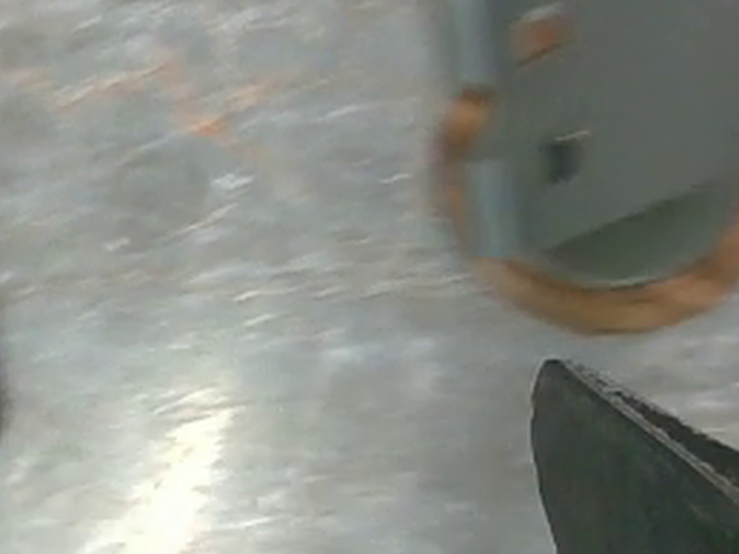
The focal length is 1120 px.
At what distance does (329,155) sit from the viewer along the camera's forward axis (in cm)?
33.4

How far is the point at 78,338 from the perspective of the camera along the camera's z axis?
33.3 centimetres

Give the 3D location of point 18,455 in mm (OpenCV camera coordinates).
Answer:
(-106, 54, 328)

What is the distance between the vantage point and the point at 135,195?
0.34m

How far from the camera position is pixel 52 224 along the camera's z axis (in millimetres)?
341

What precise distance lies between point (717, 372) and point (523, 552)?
0.230 ft

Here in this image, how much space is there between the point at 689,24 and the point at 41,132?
211 millimetres

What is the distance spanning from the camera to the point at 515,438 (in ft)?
1.03

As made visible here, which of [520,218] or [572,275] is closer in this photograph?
[520,218]

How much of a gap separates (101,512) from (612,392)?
22.4cm

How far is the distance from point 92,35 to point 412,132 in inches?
4.30

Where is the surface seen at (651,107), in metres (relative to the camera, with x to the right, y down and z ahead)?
(0.054, -0.033, 0.224)

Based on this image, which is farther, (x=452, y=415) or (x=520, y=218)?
(x=452, y=415)

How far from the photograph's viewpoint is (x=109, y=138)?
0.34 meters

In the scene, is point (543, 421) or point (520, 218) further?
point (520, 218)

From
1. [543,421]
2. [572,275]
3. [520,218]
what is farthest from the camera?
[572,275]

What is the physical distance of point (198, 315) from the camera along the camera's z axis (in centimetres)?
33.0

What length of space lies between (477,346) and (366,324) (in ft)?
0.10

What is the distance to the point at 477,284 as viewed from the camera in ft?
1.05

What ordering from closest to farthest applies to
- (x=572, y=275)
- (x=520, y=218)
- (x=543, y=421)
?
(x=543, y=421) → (x=520, y=218) → (x=572, y=275)

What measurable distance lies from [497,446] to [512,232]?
7.5cm

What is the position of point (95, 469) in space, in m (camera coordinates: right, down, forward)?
(-0.081, 0.057, 0.324)

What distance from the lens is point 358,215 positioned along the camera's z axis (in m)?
0.33
